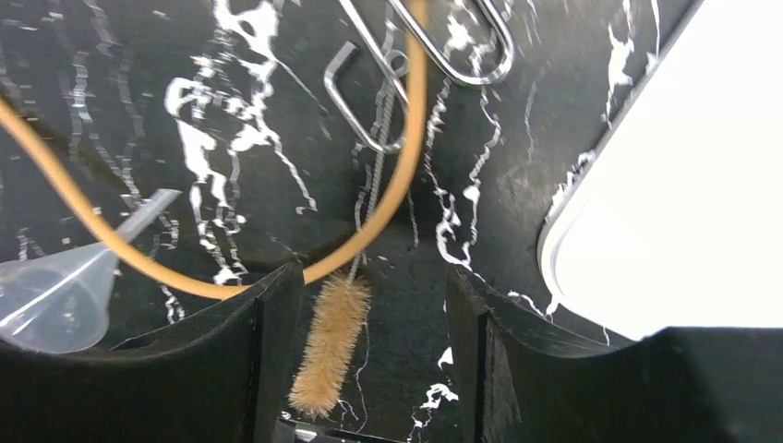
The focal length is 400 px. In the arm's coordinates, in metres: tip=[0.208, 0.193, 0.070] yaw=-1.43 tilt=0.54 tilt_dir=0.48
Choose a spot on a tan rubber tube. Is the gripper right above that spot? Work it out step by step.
Tan rubber tube: at (148, 267)
Going straight down, the gripper lands at: (397, 220)
Offset right in the picture ≈ -0.129 m
Offset up in the picture ≈ -0.025 m
Picture right, in the arm's axes = (cos(yaw), sin(yaw)) = (cos(-1.43), sin(-1.43)) = (0.140, -0.990)
Picture up, in the arm's axes = (-sin(yaw), cos(yaw)) = (0.990, 0.140)
Move = offset right · picture right + offset up · picture up = -0.129 · (0.140, -0.990) + (-0.025) · (0.990, 0.140) = (-0.043, 0.124) m
Target = tip + move = (0.208, 0.193) + (-0.043, 0.124) = (0.165, 0.317) m
Length of the move = √((-0.043)² + 0.124²) = 0.131 m
Lined up (within 0.02 m)? 0.131 ≥ 0.02, so no
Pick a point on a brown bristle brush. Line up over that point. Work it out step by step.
Brown bristle brush: at (341, 308)
Going straight down, the gripper lands at: (397, 220)
Offset right in the picture ≈ -0.028 m
Offset up in the picture ≈ -0.045 m
Picture right, in the arm's axes = (cos(yaw), sin(yaw)) = (cos(-1.43), sin(-1.43)) = (0.140, -0.990)
Picture up, in the arm's axes = (-sin(yaw), cos(yaw)) = (0.990, 0.140)
Move = offset right · picture right + offset up · picture up = -0.028 · (0.140, -0.990) + (-0.045) · (0.990, 0.140) = (-0.048, 0.021) m
Target = tip + move = (0.208, 0.193) + (-0.048, 0.021) = (0.160, 0.214) m
Length of the move = √((-0.048)² + 0.021²) = 0.052 m
Lined up before moving (within 0.02 m)? 0.052 ≥ 0.02, so no
